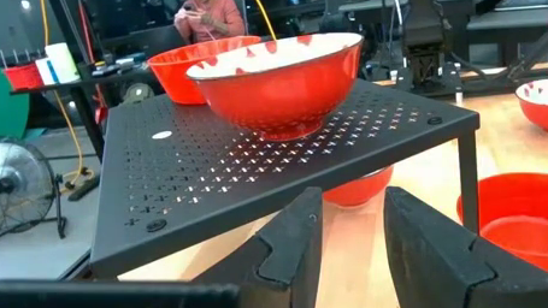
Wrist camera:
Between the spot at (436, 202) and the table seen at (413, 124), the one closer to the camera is the table seen at (413, 124).
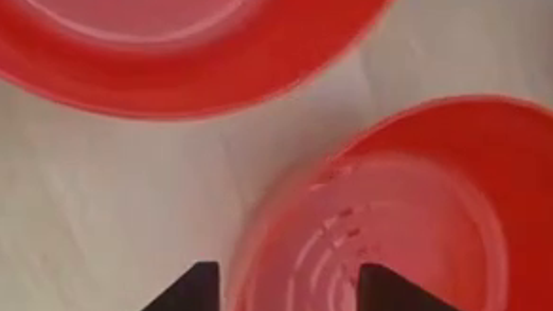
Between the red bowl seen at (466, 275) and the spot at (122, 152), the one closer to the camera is the spot at (122, 152).
